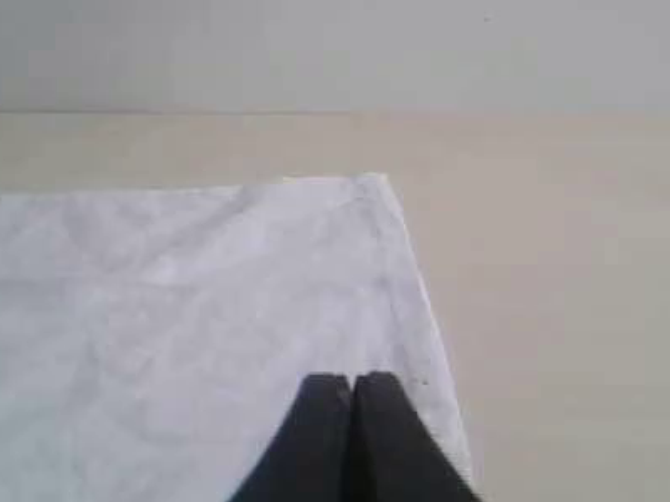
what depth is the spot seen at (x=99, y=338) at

~0.429 metres

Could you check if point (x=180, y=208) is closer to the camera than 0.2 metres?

no

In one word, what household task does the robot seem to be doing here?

Folding

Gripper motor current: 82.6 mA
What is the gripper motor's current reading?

The gripper motor current is 82.6 mA.

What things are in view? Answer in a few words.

White cloth, light tabletop, pale wall, dark gripper

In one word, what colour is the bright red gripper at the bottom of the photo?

Black

